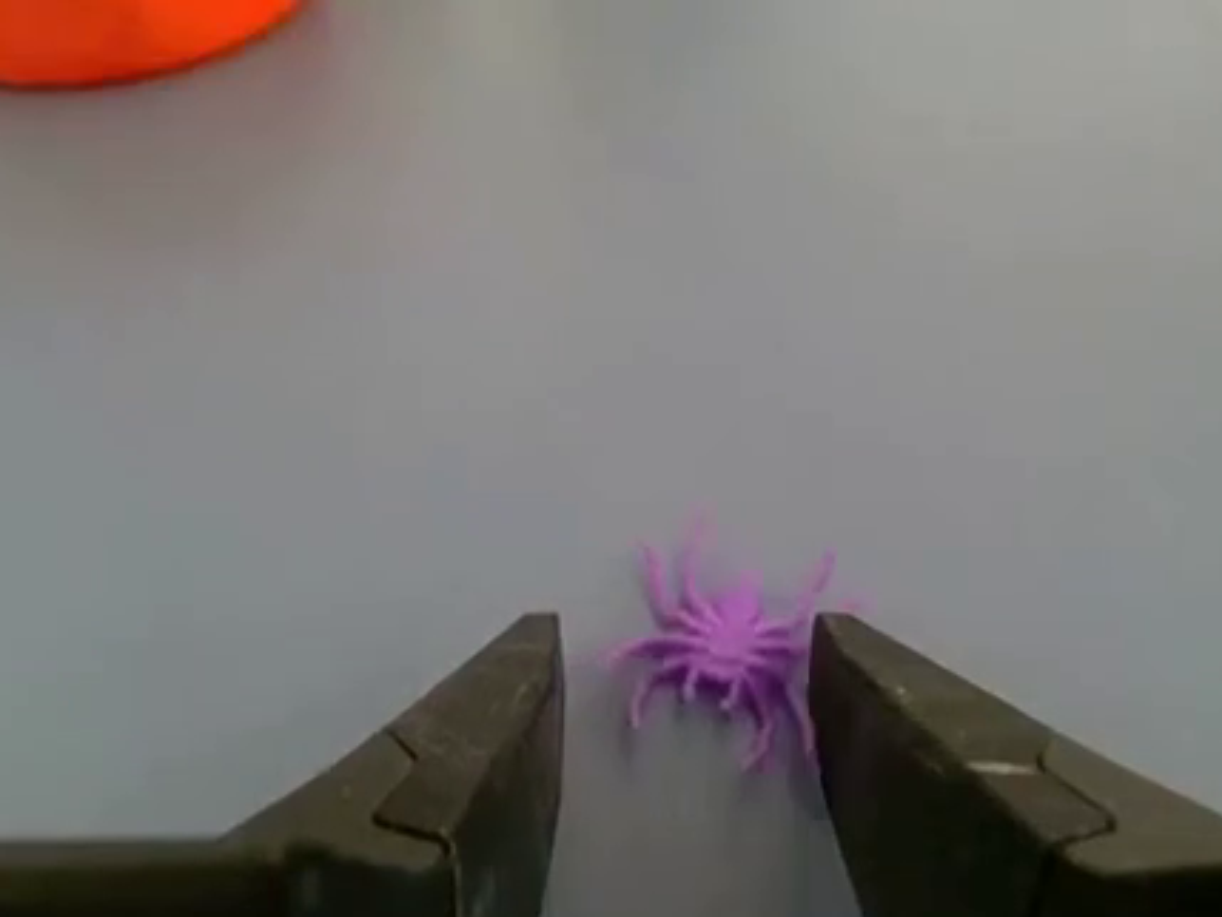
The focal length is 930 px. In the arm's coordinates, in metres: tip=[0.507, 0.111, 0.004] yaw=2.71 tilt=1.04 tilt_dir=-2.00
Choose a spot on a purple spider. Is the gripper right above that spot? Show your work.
Purple spider: pixel (724, 653)
Where the gripper would land: (681, 675)
Offset right in the picture: about 0.005 m
Offset up in the picture: about 0.003 m
Picture right, in the arm's axes = (cos(yaw), sin(yaw)) = (cos(2.71), sin(2.71)) = (-0.908, 0.418)
Picture up, in the arm's axes = (-sin(yaw), cos(yaw)) = (-0.418, -0.908)
Move = offset right * picture right + offset up * picture up = 0.005 * (-0.908, 0.418) + 0.003 * (-0.418, -0.908) = (-0.006, -0.001) m
Goal = tip + move = (0.507, 0.111) + (-0.006, -0.001) = (0.501, 0.110) m
Distance to move = sqrt((-0.006)^2 + (-0.001)^2) = 0.006 m
Lined up (within 0.02 m)? 0.006 < 0.02, so yes
